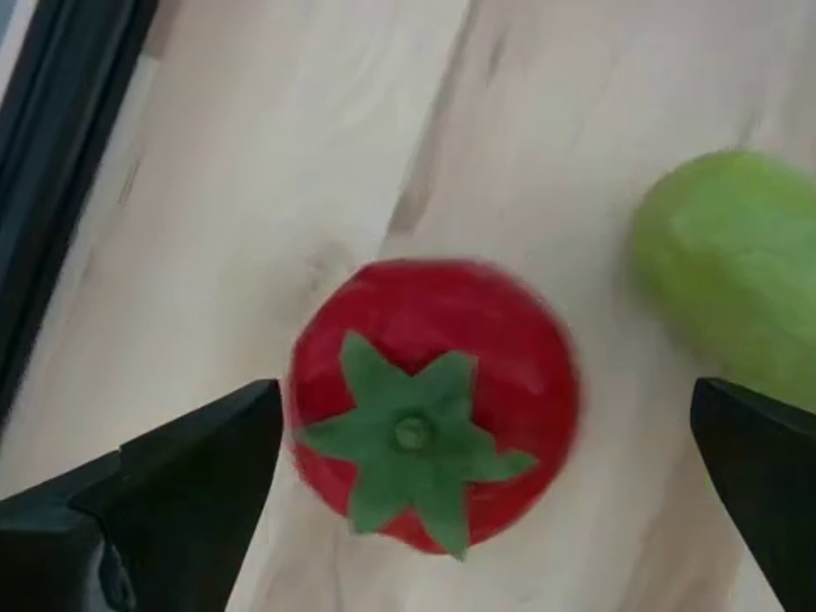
finger alignment to the cucumber located at (808, 298)	right 7.2 centimetres; up 1.7 centimetres
the tomato located at (432, 408) left-right relation to gripper	left
